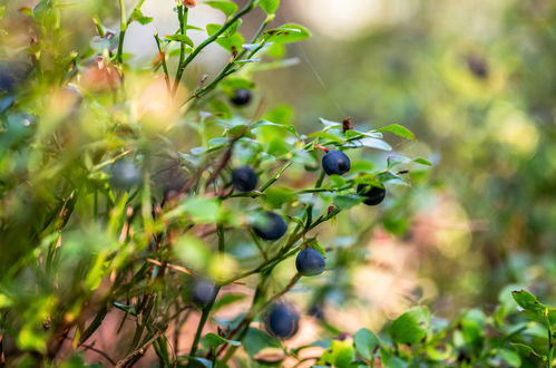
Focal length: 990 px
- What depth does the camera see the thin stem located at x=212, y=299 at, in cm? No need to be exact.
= 23
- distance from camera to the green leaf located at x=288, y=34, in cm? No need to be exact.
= 23
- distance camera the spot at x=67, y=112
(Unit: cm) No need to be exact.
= 21
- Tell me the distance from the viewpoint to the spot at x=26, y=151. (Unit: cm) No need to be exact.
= 21
